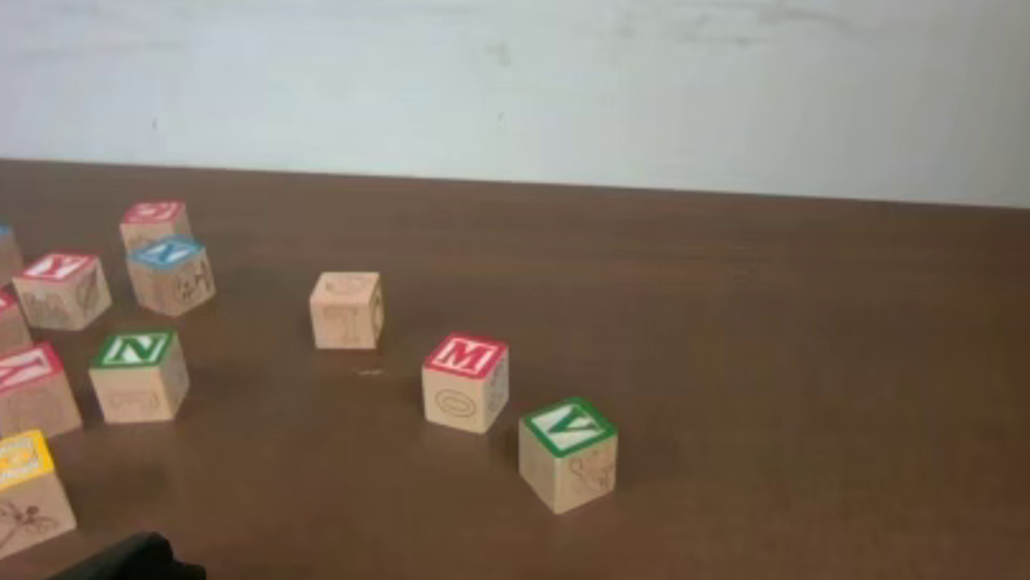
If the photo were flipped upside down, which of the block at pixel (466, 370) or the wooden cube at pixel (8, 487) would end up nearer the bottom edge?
the block
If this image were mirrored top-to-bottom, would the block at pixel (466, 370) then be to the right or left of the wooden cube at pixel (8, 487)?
right
